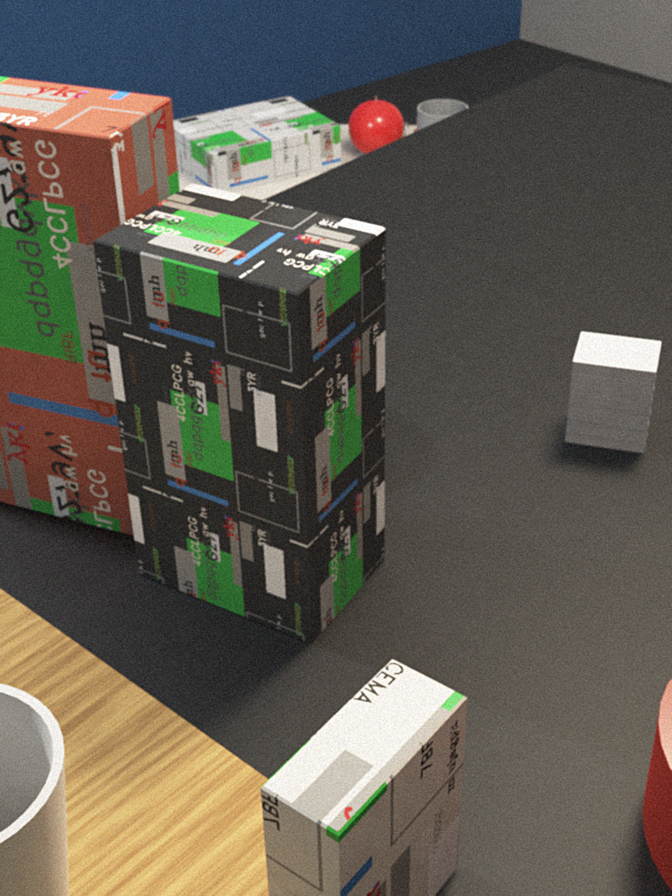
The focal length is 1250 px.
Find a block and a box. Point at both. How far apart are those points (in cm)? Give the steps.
Block: pixel (612, 391), depth ≈ 64.4 cm
Box: pixel (250, 401), depth ≈ 48.7 cm
Difference across the image ≈ 17.5 cm
Depth difference = 64.4 − 48.7 = 15.7 cm
Total distance = √(difference across the image² + depth difference²) = √(17.5² + 15.7²) = 23.5 cm
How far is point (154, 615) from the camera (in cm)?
56.1
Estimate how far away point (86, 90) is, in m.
0.536
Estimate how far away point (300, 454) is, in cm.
48.7
